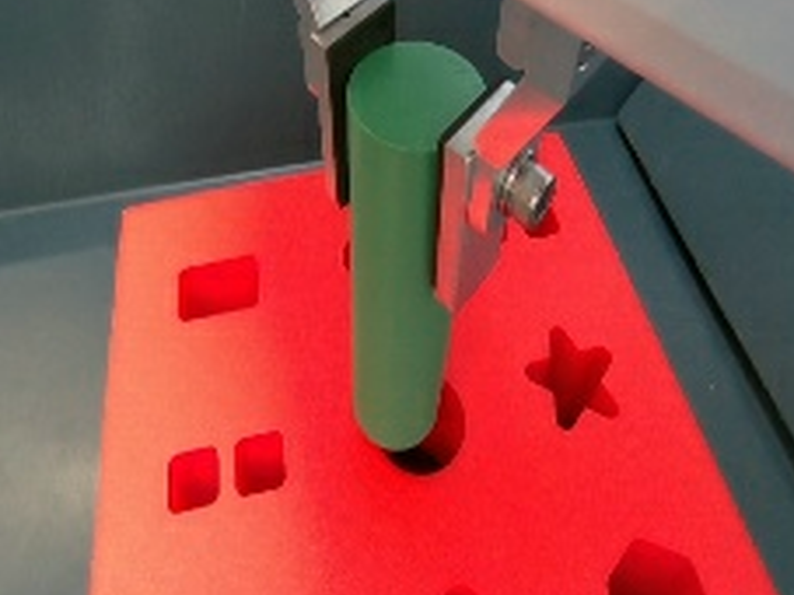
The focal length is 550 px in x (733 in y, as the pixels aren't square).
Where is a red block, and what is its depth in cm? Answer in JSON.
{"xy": [564, 579], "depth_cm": 18.7}
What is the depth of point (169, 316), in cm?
23.6
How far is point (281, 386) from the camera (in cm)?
22.0
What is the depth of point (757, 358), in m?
0.278
